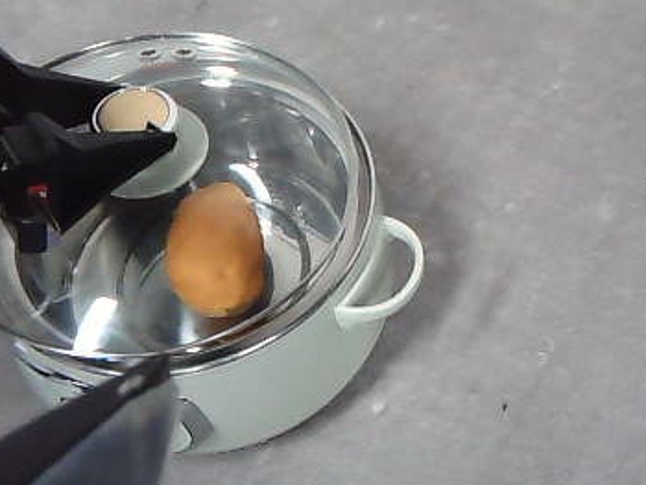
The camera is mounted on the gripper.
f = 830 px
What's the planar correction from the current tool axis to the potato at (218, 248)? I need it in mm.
left: 125 millimetres; down: 136 millimetres
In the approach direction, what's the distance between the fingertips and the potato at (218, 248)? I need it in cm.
about 36.1 centimetres
